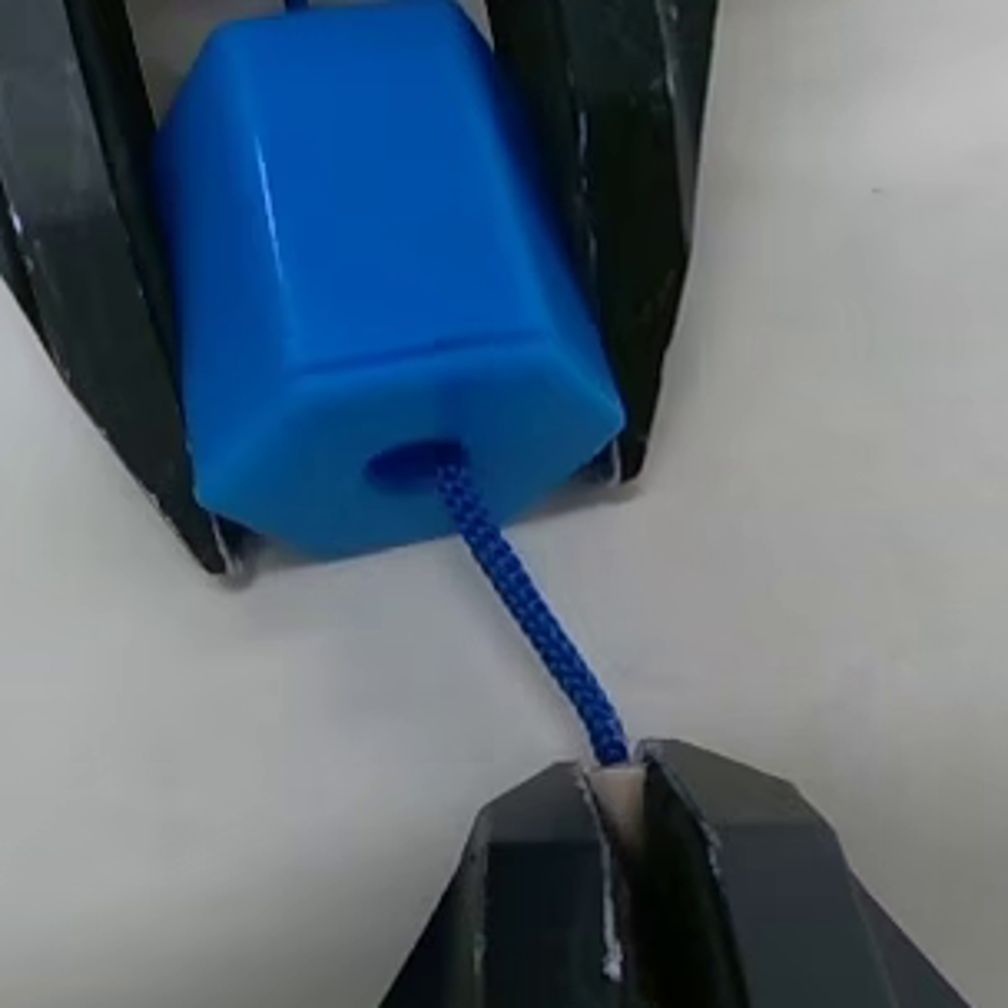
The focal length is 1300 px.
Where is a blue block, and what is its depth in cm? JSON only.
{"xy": [379, 303], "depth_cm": 8.5}
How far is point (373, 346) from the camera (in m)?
0.084
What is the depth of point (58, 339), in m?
0.091
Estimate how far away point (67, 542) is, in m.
0.105
